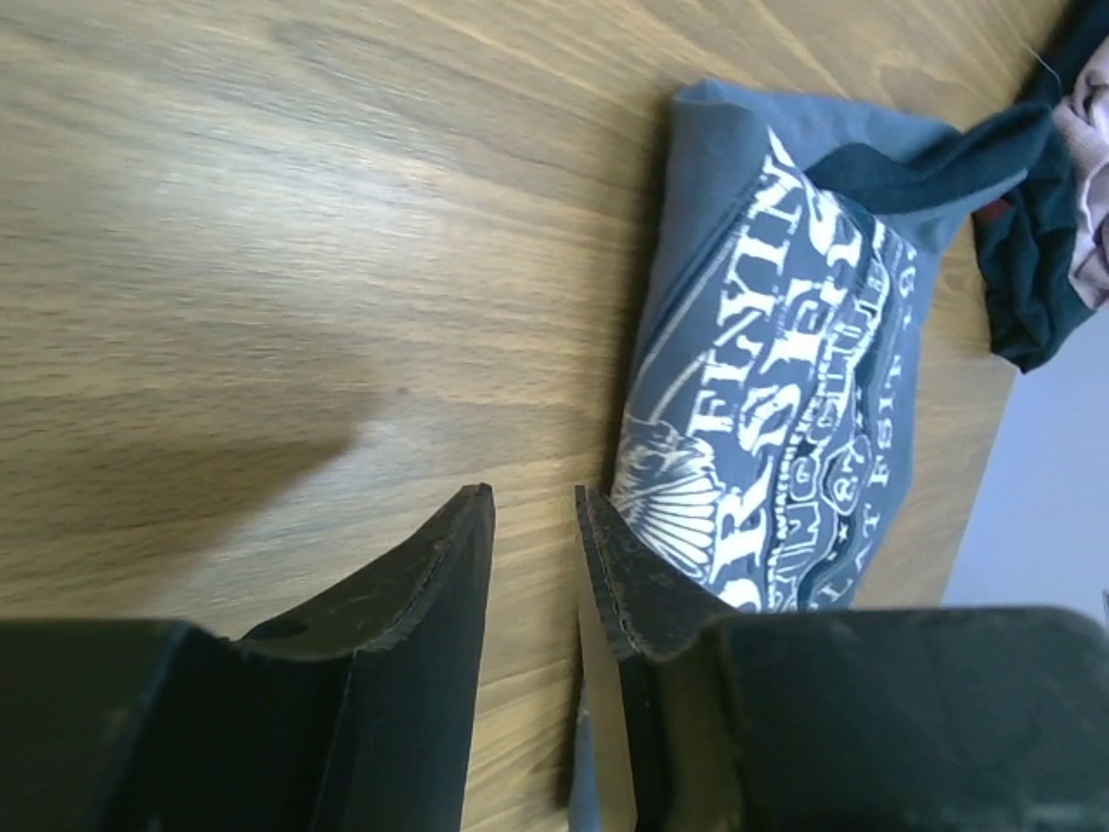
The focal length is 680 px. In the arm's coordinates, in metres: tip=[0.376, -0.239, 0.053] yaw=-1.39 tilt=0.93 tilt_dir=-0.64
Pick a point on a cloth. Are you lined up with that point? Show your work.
Cloth: pixel (1083, 111)
Spot straight below the gripper: (436, 458)
Offset right in the picture ≈ 0.418 m
Offset up in the picture ≈ 0.112 m
Picture right, in the arm's axes = (cos(yaw), sin(yaw)) = (cos(-1.39), sin(-1.39)) = (0.180, -0.984)
Picture up, in the arm's axes = (-sin(yaw), cos(yaw)) = (0.984, 0.180)
Move = offset right * picture right + offset up * picture up = 0.418 * (0.180, -0.984) + 0.112 * (0.984, 0.180) = (0.185, -0.391) m
Goal = tip + move = (0.376, -0.239) + (0.185, -0.391) = (0.561, -0.630) m
Length of the move = sqrt(0.185^2 + (-0.391)^2) = 0.433 m
Lined up (within 0.02 m)? 0.433 >= 0.02, so no
